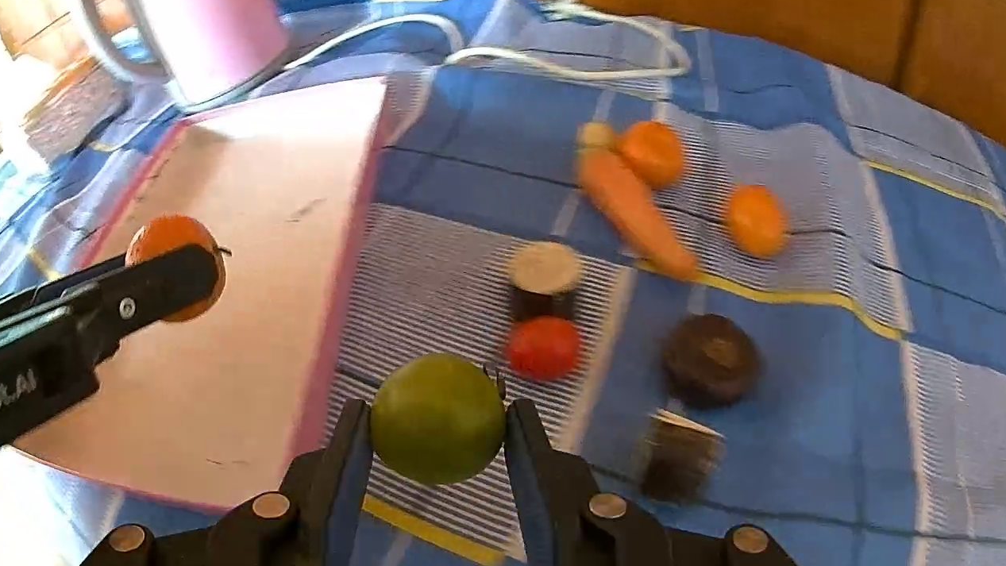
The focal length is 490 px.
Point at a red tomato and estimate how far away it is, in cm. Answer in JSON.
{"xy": [544, 348], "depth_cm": 18.7}
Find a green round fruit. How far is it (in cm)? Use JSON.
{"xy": [437, 417], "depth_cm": 10.7}
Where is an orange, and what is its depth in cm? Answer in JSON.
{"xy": [172, 236], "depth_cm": 15.1}
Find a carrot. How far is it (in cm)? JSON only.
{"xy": [634, 212], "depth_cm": 22.7}
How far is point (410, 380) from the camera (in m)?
0.113
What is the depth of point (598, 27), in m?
0.381
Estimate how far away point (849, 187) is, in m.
0.224
